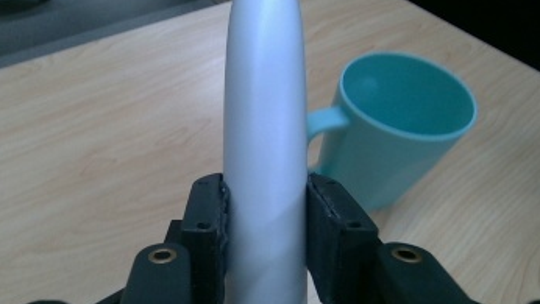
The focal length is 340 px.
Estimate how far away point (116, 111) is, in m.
0.34
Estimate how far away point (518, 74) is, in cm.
40.2
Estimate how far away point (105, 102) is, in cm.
34.4
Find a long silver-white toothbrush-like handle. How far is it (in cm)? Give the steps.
Pixel: (264, 136)
Opposite edges: (225, 182), (305, 182)
Size in pixels = 305 - 225 = 80 px
Actual size ≈ 2.3 cm
Distance from the camera = focal length · actual size / size in pixels = 340 · 2.3 / 80 = 9.8 cm
